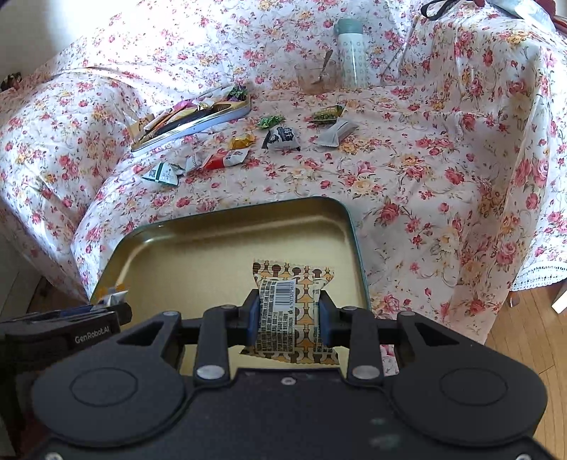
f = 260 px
**So how far away from us is the point at (464, 267) in this picture?**
From where the picture was taken, the point at (464, 267) is about 290 mm away.

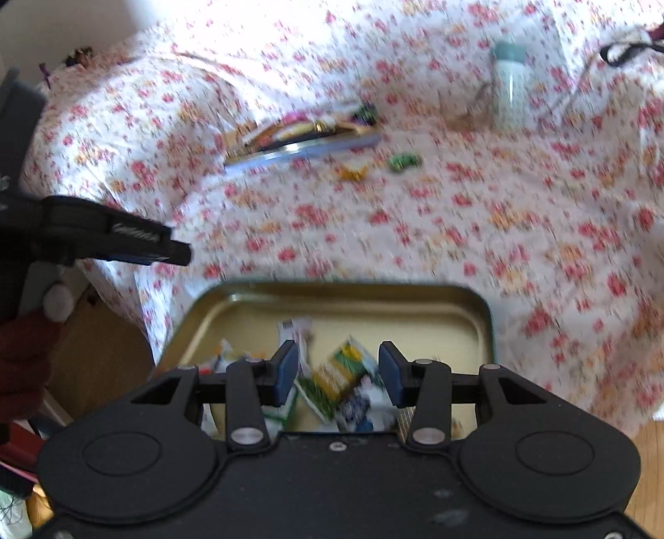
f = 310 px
**So how far away from us is the point at (309, 275) in this picture?**
From where the picture was taken, the point at (309, 275) is about 325 mm away.

